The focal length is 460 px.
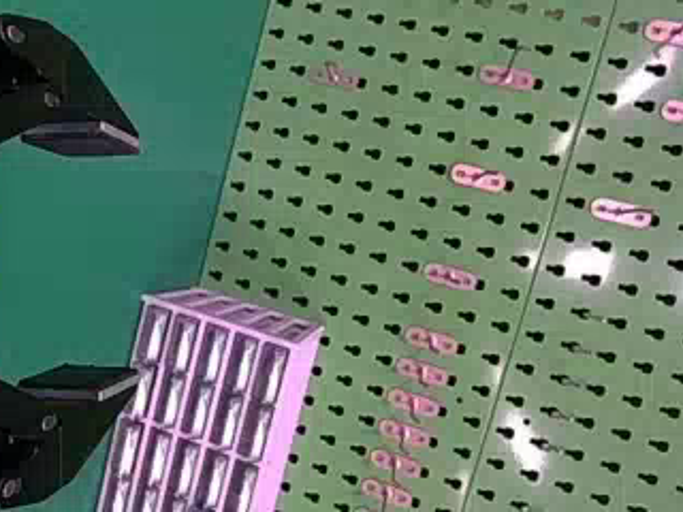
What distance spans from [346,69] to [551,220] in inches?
14.86

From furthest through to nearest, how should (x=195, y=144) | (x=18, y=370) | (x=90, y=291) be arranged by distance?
(x=195, y=144), (x=90, y=291), (x=18, y=370)

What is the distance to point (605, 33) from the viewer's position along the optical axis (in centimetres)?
64.4

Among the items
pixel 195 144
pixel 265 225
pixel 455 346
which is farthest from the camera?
pixel 265 225

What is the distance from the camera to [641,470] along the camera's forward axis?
0.647m

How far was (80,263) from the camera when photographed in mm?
476

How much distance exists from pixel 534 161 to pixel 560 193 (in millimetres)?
58

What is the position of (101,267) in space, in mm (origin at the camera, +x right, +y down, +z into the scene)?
(-270, 13, 512)

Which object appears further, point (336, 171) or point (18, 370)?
point (336, 171)

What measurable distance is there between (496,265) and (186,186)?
45.6 cm

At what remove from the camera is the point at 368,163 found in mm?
702

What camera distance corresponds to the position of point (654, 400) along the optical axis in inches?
25.33

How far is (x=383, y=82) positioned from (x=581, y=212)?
0.344m

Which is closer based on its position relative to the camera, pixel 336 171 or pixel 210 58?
pixel 210 58

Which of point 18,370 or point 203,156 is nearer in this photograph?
point 18,370

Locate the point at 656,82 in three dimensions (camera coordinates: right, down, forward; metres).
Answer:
(0.430, -0.238, 0.634)

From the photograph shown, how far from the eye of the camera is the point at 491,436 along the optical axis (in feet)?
2.234

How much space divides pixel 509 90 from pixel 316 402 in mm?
549

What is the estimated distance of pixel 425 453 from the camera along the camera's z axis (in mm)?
698

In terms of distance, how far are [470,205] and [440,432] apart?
0.341 meters

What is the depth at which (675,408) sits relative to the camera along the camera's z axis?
26.10 inches

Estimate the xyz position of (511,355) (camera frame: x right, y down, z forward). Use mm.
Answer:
(247, 145, 674)

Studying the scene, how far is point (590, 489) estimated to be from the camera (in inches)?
25.96
